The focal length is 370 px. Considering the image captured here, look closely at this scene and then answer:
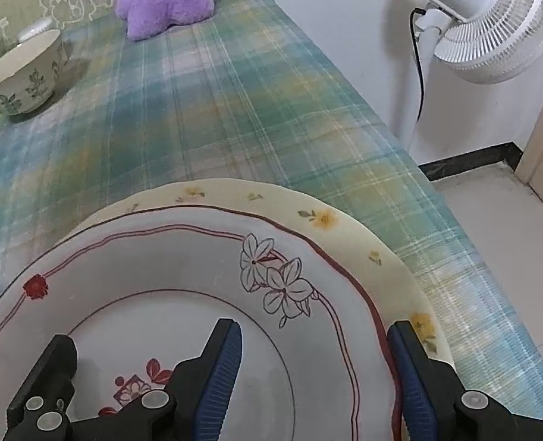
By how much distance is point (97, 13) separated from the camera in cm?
48.7

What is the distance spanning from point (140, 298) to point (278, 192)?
80 mm

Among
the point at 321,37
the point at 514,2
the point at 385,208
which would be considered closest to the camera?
the point at 385,208

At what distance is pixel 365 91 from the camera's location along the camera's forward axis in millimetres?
774

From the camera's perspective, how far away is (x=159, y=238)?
0.158 metres

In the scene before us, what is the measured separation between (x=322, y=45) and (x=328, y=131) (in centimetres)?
49.4

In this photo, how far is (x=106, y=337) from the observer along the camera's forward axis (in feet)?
0.485

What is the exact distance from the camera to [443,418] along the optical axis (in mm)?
66

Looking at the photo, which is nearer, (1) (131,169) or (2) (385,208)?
(2) (385,208)

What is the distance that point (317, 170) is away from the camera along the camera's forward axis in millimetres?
228

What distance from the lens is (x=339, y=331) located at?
0.381 feet

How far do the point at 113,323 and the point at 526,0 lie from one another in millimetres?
594

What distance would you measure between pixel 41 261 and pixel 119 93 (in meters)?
0.235

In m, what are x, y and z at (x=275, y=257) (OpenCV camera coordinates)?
(0.001, 0.014, 0.142)

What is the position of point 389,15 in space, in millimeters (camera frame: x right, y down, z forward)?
(225, -418, 628)

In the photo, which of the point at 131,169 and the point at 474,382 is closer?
the point at 474,382

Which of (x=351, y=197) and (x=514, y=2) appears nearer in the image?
(x=351, y=197)

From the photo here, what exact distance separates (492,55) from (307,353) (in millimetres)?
518

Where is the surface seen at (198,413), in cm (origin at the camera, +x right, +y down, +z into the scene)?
(-1.8, 4.4, 7.5)

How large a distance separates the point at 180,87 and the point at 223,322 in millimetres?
264

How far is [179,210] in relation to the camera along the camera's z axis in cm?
16.1

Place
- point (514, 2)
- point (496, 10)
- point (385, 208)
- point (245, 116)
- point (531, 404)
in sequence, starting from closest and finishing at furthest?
point (531, 404) < point (385, 208) < point (245, 116) < point (514, 2) < point (496, 10)

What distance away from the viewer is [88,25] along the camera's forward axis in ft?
1.569
